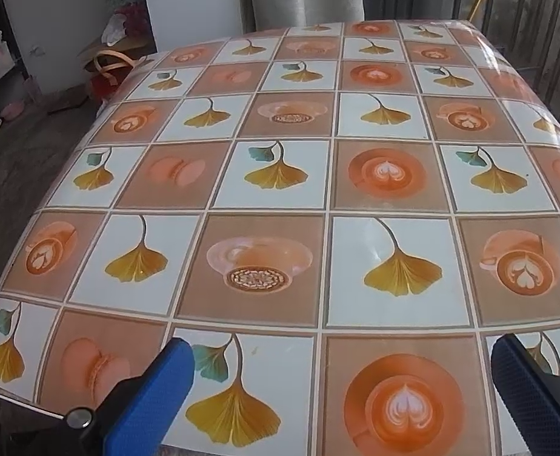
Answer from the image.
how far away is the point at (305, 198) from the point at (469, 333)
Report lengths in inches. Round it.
My estimate is 6 inches.
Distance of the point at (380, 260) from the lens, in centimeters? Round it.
Looks like 25 centimeters.
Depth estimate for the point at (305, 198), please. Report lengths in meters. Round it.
It's roughly 0.30 meters from the lens.
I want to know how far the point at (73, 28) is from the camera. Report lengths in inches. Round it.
Approximately 66 inches.
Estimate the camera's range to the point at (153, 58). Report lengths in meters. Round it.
Approximately 0.58 meters.
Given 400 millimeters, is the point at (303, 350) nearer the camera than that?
Yes.
